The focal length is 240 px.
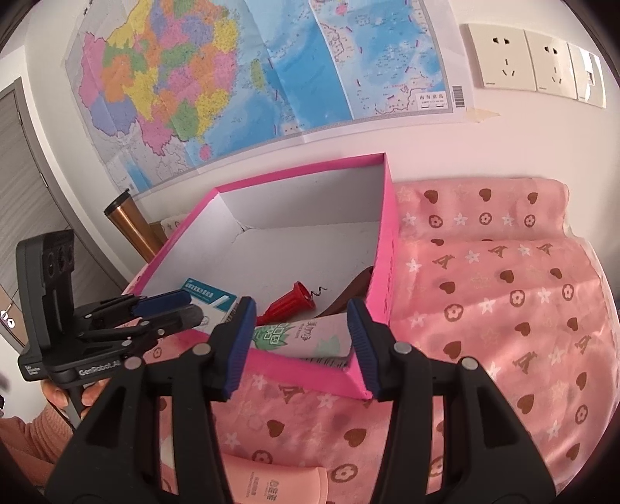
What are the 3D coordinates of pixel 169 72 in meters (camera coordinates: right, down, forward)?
(-0.232, -0.304, 0.294)

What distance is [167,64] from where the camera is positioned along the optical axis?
11.18 inches

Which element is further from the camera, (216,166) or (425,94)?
(216,166)

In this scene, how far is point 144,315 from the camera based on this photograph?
182mm

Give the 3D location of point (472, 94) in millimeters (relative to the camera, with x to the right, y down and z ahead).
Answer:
(204, -179, 187)

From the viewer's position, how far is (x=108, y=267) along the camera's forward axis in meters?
1.147

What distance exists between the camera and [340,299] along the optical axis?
0.840 ft

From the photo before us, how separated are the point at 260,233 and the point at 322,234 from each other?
12.6 cm

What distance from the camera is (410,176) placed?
0.986 ft

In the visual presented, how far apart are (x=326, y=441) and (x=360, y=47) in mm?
408

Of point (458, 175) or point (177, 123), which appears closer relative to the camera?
point (458, 175)

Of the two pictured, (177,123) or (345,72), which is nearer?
(345,72)

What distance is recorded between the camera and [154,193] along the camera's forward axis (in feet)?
1.836

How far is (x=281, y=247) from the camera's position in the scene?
1.239ft

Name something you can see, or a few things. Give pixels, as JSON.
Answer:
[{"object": "bedsheet", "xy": [503, 310]}, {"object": "box", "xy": [388, 232]}, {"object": "tube", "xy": [310, 335]}, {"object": "peach bottle", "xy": [271, 486]}]

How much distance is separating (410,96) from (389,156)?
0.091m

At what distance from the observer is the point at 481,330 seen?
0.170 meters

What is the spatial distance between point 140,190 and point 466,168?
773mm
